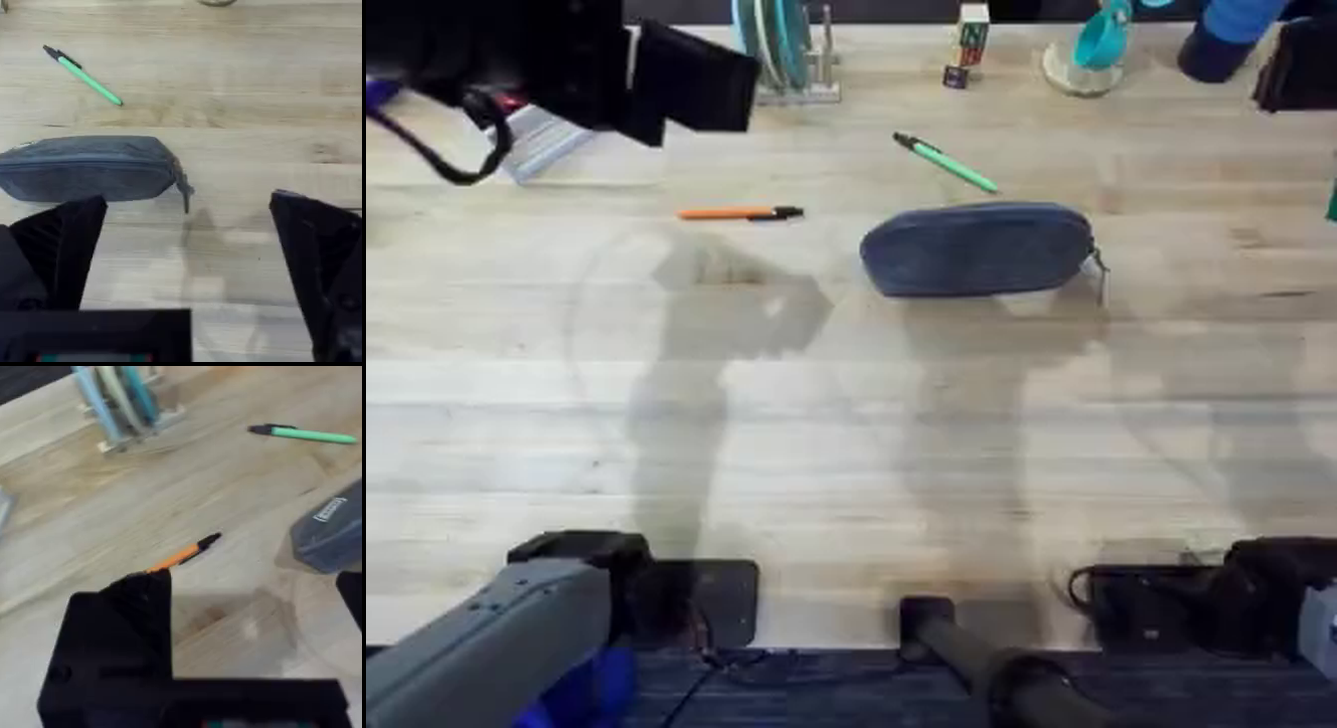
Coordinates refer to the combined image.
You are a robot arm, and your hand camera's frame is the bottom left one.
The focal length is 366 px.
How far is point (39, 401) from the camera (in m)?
0.523
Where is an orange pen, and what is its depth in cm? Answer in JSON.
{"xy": [185, 554], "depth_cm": 46.4}
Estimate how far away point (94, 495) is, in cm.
49.0
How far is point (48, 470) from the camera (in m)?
0.499
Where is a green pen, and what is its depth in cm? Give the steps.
Position in the image: (306, 434)
Edge pixels: (248, 427), (356, 440)
Apparent size = √((356 − 248)² + (440 − 427)²) = 109 px
Physical size ≈ 14.6 cm
Distance = focal length × physical size ÷ apparent size = 366 × 14.6 ÷ 109 = 49.0 cm
